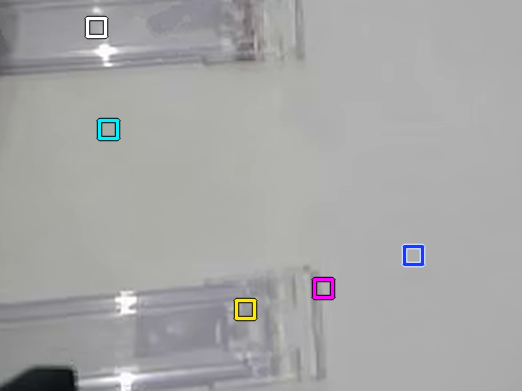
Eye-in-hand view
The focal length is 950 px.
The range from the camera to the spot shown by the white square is 38.3 cm.
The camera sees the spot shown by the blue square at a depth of 32.8 cm.
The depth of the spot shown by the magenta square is 32.8 cm.
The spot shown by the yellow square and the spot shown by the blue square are 6.1 cm apart.
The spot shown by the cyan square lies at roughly 36.5 cm from the camera.
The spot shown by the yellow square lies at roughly 32.8 cm from the camera.
